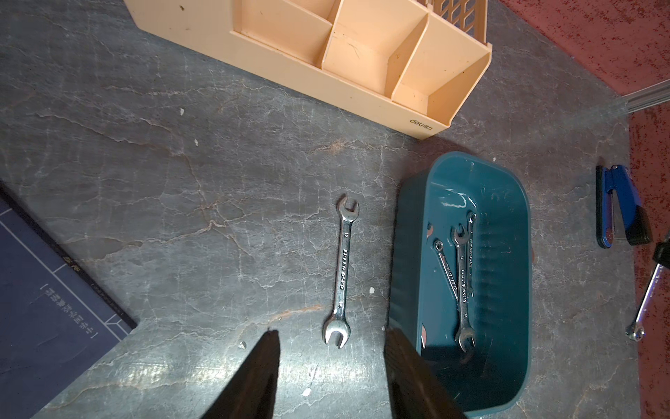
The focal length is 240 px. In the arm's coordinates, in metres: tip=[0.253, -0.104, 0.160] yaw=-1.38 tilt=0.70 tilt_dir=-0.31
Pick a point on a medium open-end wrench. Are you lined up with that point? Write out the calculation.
Medium open-end wrench: at (336, 323)
Where the gripper would land if lowered vertically: (275, 281)
Offset right in the picture ≈ 0.063 m
Offset up in the picture ≈ -0.043 m
Picture right, in the arm's axes = (cos(yaw), sin(yaw)) = (cos(-1.38), sin(-1.38)) = (0.190, -0.982)
Picture up, in the arm's axes = (-sin(yaw), cos(yaw)) = (0.982, 0.190)
Move = offset right × picture right + offset up × picture up = 0.063 × (0.190, -0.982) + (-0.043) × (0.982, 0.190) = (-0.030, -0.070) m
New position = tip + move = (0.253, -0.104) + (-0.030, -0.070) = (0.223, -0.174) m
Length of the move = √((-0.030)² + (-0.070)²) = 0.076 m
Lined up (within 0.02 m)? 0.076 ≥ 0.02, so no
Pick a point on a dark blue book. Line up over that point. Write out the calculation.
Dark blue book: at (64, 322)
Where the gripper would land if lowered vertically: (275, 281)
Offset right in the picture ≈ -0.151 m
Offset up in the picture ≈ -0.016 m
Picture right, in the arm's axes = (cos(yaw), sin(yaw)) = (cos(-1.38), sin(-1.38)) = (0.190, -0.982)
Picture up, in the arm's axes = (-sin(yaw), cos(yaw)) = (0.982, 0.190)
Move = offset right × picture right + offset up × picture up = -0.151 × (0.190, -0.982) + (-0.016) × (0.982, 0.190) = (-0.044, 0.145) m
New position = tip + move = (0.253, -0.104) + (-0.044, 0.145) = (0.209, 0.041) m
Length of the move = √((-0.044)² + 0.145²) = 0.152 m
Already lined up (within 0.02 m)? 0.152 ≥ 0.02, so no
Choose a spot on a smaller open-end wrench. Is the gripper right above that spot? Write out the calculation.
Smaller open-end wrench: at (466, 332)
Where the gripper would land if lowered vertically: (275, 281)
Offset right in the picture ≈ 0.242 m
Offset up in the picture ≈ -0.073 m
Picture right, in the arm's axes = (cos(yaw), sin(yaw)) = (cos(-1.38), sin(-1.38)) = (0.190, -0.982)
Picture up, in the arm's axes = (-sin(yaw), cos(yaw)) = (0.982, 0.190)
Move = offset right × picture right + offset up × picture up = 0.242 × (0.190, -0.982) + (-0.073) × (0.982, 0.190) = (-0.026, -0.252) m
New position = tip + move = (0.253, -0.104) + (-0.026, -0.252) = (0.227, -0.356) m
Length of the move = √((-0.026)² + (-0.252)²) = 0.253 m
Lined up (within 0.02 m)? 0.253 ≥ 0.02, so no
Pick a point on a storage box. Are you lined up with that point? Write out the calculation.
Storage box: at (378, 57)
Where the gripper would land if lowered vertically: (275, 281)
Offset right in the picture ≈ 0.101 m
Offset up in the picture ≈ 0.230 m
Picture right, in the arm's axes = (cos(yaw), sin(yaw)) = (cos(-1.38), sin(-1.38)) = (0.190, -0.982)
Picture up, in the arm's axes = (-sin(yaw), cos(yaw)) = (0.982, 0.190)
Move = offset right × picture right + offset up × picture up = 0.101 × (0.190, -0.982) + 0.230 × (0.982, 0.190) = (0.245, -0.055) m
New position = tip + move = (0.253, -0.104) + (0.245, -0.055) = (0.498, -0.159) m
Length of the move = √(0.245² + (-0.055)²) = 0.251 m
Lined up (within 0.02 m)? 0.251 ≥ 0.02, so no
